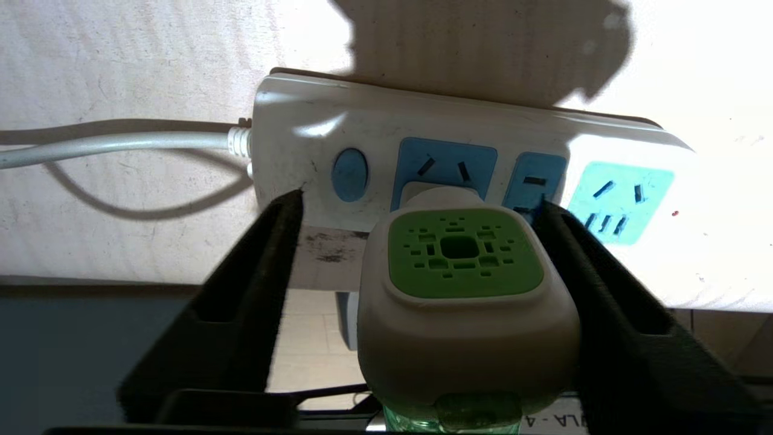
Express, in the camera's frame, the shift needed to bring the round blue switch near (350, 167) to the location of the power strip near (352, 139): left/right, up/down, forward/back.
Right 0.001 m, up 0.009 m, back 0.004 m
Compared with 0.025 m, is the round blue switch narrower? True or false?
True
